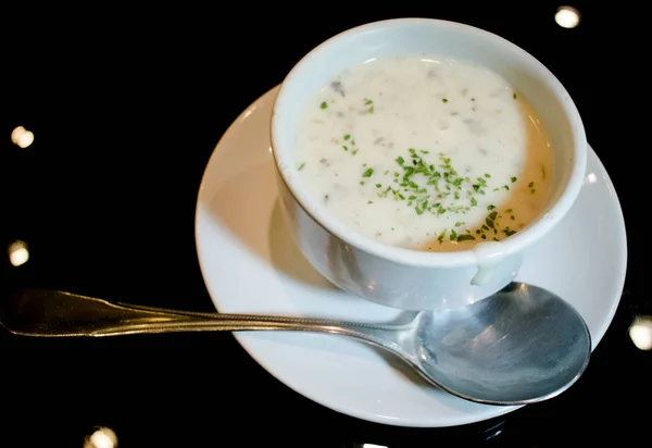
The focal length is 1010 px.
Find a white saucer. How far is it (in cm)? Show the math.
Pixel: (297, 288)
Edge pixels: (202, 265), (613, 308)
Span in pixels = sqrt((613 - 202)**2 + (308 - 265)**2) = 413 px
Real span ~ 13.9 cm
Depth = focal length * real span / span in pixels = 1010 * 13.9 / 413 = 34.0 cm
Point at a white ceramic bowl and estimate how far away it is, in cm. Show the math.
Pixel: (410, 264)
Edge pixels: (345, 288), (505, 40)
Span in pixels = sqrt((505 - 345)**2 + (288 - 40)**2) = 295 px
Real span ~ 9.2 cm
Depth = focal length * real span / span in pixels = 1010 * 9.2 / 295 = 31.5 cm
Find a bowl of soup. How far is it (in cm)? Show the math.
Pixel: (423, 161)
Edge pixels: (275, 159), (586, 159)
Span in pixels = 586 - 275 = 311 px
Real span ~ 10.2 cm
Depth = focal length * real span / span in pixels = 1010 * 10.2 / 311 = 33.1 cm
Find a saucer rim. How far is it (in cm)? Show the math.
Pixel: (393, 421)
Edge pixels: (198, 248), (609, 326)
Span in pixels = sqrt((609 - 198)**2 + (326 - 248)**2) = 418 px
Real span ~ 13.5 cm
Depth = focal length * real span / span in pixels = 1010 * 13.5 / 418 = 32.6 cm
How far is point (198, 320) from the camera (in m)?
0.32
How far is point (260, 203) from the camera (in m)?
0.36
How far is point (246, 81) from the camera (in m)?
0.42
